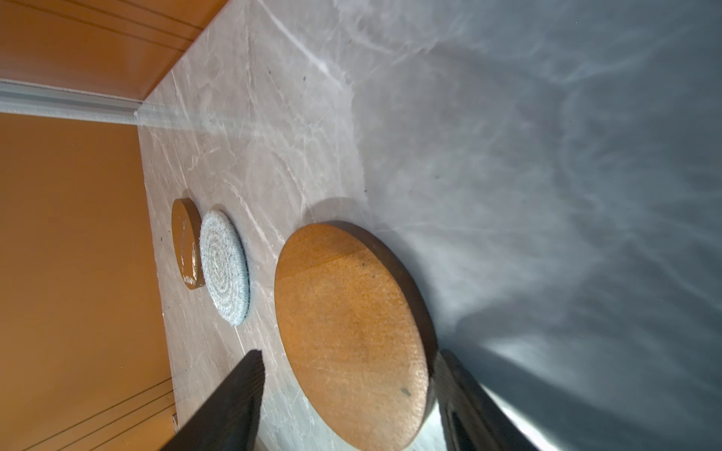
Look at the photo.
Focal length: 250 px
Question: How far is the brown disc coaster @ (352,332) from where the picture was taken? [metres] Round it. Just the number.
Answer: 0.12

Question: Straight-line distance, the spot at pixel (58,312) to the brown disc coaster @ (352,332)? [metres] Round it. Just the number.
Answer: 0.72

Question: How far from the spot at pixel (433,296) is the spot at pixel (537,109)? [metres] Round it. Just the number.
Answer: 0.07

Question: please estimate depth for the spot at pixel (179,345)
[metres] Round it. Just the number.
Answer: 0.48

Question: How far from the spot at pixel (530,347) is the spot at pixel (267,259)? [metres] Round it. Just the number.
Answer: 0.17

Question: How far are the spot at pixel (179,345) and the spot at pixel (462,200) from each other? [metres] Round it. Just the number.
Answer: 0.58

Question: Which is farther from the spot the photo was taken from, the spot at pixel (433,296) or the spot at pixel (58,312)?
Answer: spot at pixel (58,312)

